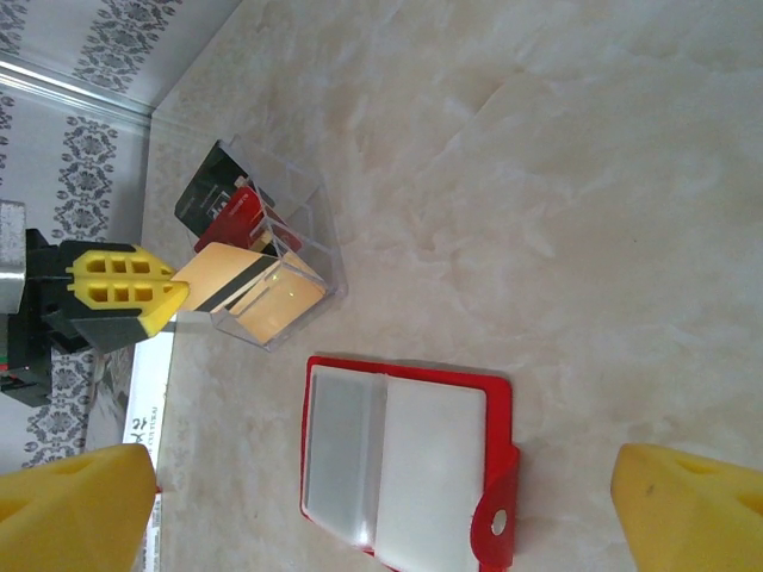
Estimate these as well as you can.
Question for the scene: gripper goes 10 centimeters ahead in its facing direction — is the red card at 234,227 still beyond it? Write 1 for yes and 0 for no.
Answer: 1
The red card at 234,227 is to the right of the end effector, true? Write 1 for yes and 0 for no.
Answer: 0
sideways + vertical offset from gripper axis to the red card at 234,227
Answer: 10.4 centimeters to the left and 3.1 centimeters down
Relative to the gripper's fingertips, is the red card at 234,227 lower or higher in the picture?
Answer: higher
